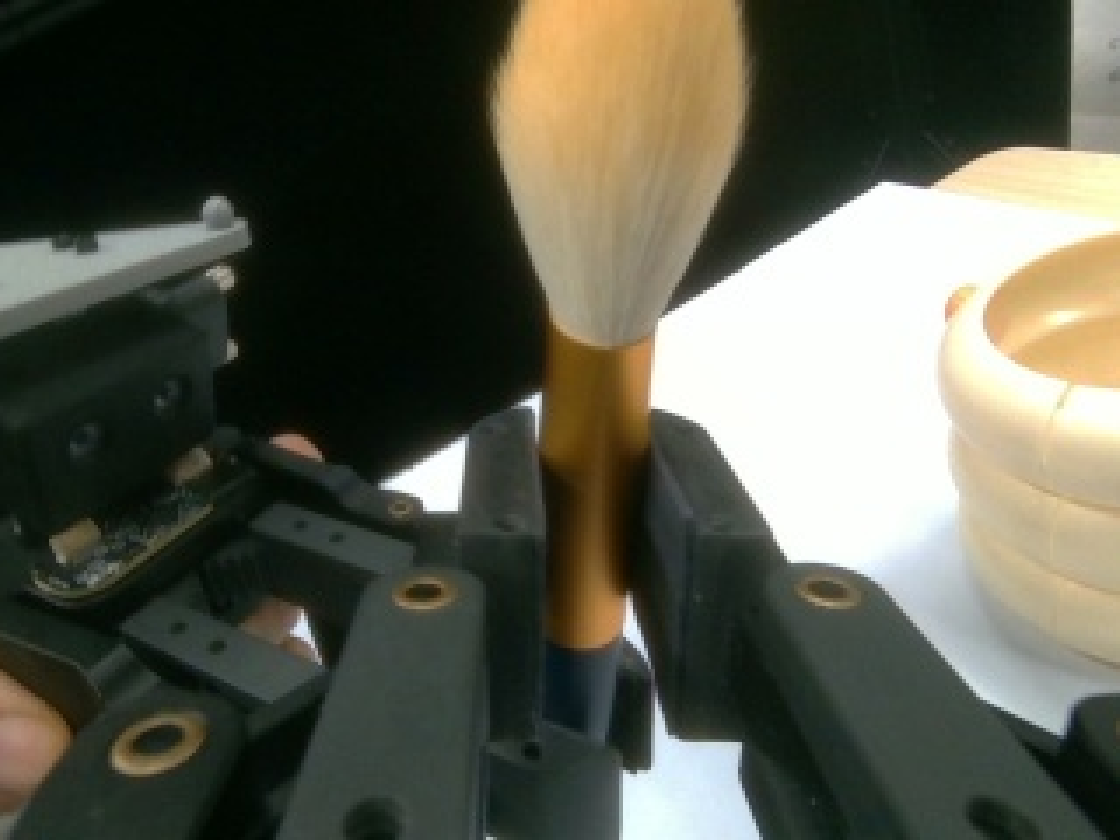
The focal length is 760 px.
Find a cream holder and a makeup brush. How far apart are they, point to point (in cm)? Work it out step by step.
Cream holder: pixel (1100, 467), depth: about 17.9 cm
Makeup brush: pixel (621, 78), depth: about 7.4 cm
Gap in the image plane: about 13.7 cm
Depth gap = 17.9 - 7.4 = 10.5 cm
Distance = sqrt(gap in the image plane^2 + depth gap^2) = sqrt(13.7^2 + 10.5^2) = 17.3 cm
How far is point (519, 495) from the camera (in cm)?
8.2
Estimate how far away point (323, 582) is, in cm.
16.0
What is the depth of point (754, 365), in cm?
40.8
